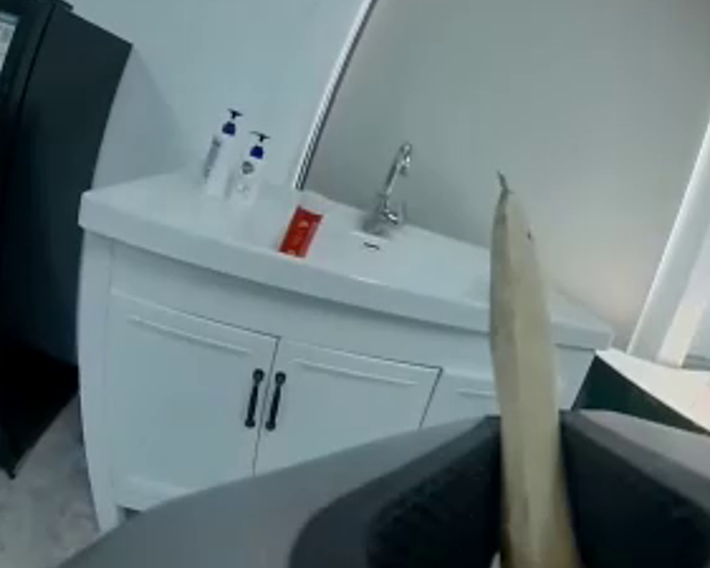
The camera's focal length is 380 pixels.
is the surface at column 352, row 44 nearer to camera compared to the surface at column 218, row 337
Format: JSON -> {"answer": false}
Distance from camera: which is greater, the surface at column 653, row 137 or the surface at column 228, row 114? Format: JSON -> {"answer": "surface at column 653, row 137"}
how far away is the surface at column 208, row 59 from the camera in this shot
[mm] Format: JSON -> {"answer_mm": 940}
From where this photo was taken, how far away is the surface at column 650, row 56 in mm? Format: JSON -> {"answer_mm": 1032}
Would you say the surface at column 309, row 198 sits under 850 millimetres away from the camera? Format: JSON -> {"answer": false}
